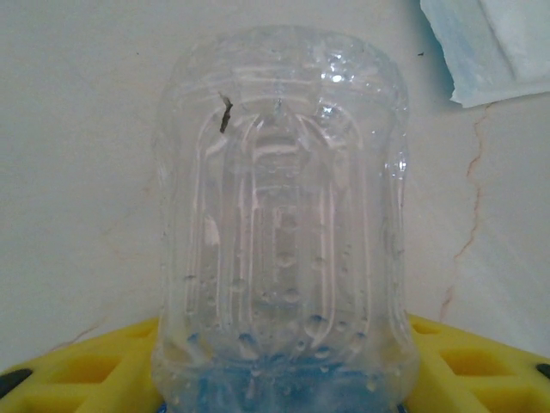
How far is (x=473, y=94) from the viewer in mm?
139

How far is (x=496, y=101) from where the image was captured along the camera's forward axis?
0.141 m

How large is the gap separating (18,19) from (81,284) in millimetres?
102

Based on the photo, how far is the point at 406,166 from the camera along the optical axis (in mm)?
132

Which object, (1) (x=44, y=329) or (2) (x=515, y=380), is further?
(1) (x=44, y=329)

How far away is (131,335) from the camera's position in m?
0.078

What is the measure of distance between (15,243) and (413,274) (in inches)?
5.45

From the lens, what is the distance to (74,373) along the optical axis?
2.73 inches

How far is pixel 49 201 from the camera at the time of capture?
11.4 cm

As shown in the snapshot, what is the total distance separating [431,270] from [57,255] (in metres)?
0.132

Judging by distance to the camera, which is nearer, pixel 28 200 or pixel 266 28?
pixel 28 200

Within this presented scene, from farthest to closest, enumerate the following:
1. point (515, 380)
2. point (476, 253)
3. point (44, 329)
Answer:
point (476, 253), point (44, 329), point (515, 380)

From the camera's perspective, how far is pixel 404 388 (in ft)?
0.247

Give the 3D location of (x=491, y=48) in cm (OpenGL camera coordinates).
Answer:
(9.3, 6.8, -14.4)

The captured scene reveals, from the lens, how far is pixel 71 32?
127 millimetres

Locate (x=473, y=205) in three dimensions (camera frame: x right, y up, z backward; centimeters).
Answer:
(7.8, 0.0, -13.3)

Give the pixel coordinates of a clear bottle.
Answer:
[279, 215]

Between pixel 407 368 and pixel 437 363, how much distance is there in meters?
0.011
